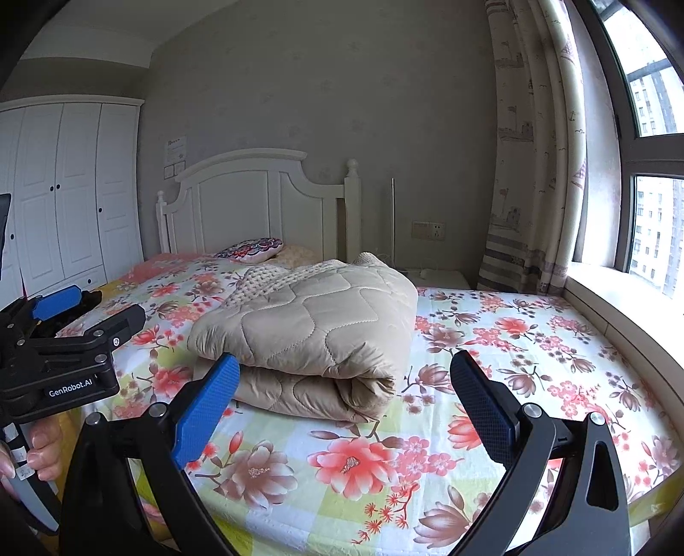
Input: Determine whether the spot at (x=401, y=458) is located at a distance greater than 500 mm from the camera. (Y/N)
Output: N
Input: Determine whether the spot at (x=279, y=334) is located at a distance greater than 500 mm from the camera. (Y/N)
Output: N
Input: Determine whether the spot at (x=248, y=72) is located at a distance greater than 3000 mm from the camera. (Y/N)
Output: N
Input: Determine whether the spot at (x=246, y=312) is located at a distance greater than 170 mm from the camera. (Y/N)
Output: Y
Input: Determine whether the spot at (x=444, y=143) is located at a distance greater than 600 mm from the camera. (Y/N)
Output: Y
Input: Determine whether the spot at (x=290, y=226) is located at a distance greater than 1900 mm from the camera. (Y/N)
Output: N
